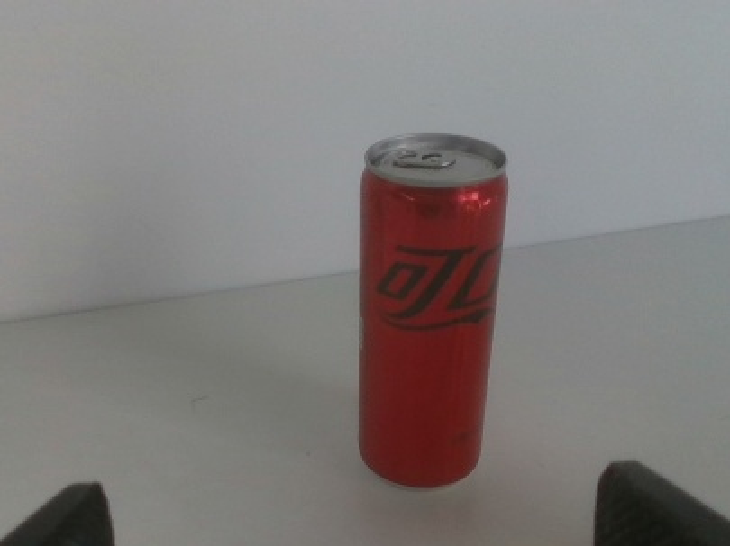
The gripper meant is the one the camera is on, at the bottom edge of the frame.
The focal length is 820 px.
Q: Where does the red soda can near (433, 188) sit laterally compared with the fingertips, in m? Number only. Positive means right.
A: 0.032
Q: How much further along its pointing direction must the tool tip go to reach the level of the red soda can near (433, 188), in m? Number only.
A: 0.182
